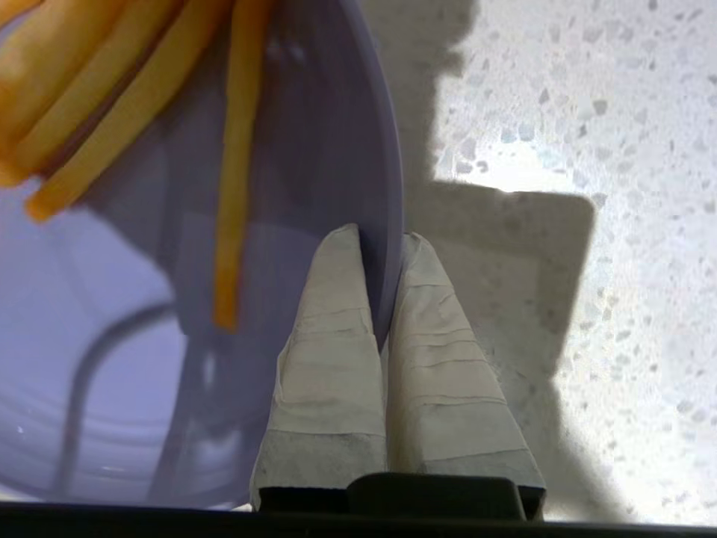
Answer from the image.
Locate any fries and estimate the distance from the camera (centimetres). If something is missing from the image, reply 'n/a'.
<73, 112>, 15 cm
Find the distance between point <701, 199> and the camera. A rough figure will do.
13 cm
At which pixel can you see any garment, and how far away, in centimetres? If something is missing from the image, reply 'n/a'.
n/a
